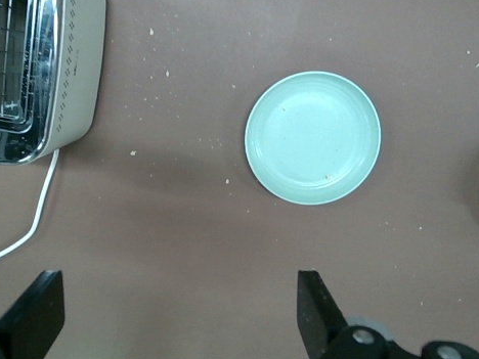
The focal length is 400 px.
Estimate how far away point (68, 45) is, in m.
0.439
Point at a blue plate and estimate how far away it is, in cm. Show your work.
Location: (313, 129)
Edge pixels: (245, 138), (380, 138)
Apparent size = 380 - 245 = 135 px
Actual size ~ 19.7 cm
Distance from the camera = focal length * actual size / apparent size = 400 * 19.7 / 135 = 58.4 cm
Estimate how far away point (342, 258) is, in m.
0.628
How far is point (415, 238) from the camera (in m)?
0.621
